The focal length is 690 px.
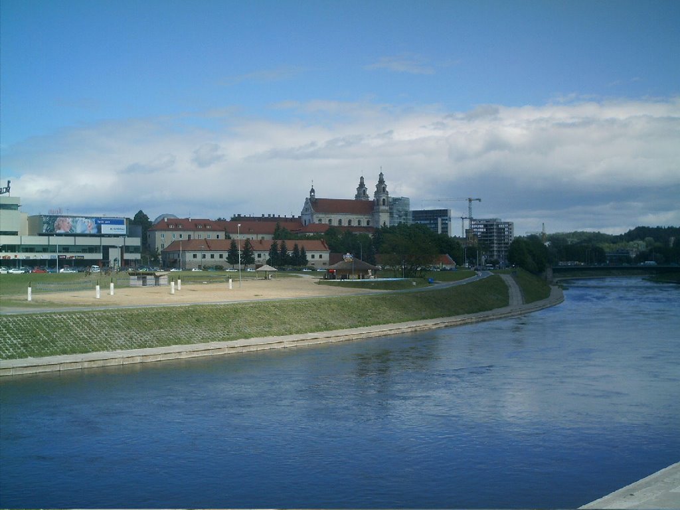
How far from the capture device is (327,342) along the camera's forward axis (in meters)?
40.8

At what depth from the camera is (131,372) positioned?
2927cm

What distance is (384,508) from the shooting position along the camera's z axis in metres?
14.0

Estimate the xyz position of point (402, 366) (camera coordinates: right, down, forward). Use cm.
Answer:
(286, 512, 3164)

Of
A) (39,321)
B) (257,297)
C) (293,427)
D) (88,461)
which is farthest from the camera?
(257,297)

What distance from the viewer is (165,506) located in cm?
1406

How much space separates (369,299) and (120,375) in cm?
2817

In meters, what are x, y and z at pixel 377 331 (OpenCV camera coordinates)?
(2.47, 5.01, 45.22)

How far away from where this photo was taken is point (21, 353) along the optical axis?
100ft

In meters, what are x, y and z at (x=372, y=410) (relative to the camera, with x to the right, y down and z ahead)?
(1.05, 5.07, 22.47)

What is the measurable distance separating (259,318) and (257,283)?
29656 millimetres

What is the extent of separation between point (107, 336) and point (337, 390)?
14.7m

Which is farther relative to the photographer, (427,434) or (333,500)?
(427,434)

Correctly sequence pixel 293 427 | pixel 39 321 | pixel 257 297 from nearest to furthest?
pixel 293 427 < pixel 39 321 < pixel 257 297

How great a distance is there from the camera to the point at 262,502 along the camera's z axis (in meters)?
14.3

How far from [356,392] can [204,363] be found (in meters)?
9.55

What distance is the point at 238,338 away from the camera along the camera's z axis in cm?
3922

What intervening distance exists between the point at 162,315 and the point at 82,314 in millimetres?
4481

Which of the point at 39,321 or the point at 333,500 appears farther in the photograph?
the point at 39,321

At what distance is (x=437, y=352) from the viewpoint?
3644 centimetres

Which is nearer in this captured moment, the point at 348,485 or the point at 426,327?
the point at 348,485

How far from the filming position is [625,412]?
21859 millimetres

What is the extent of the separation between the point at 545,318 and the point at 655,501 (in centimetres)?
4916
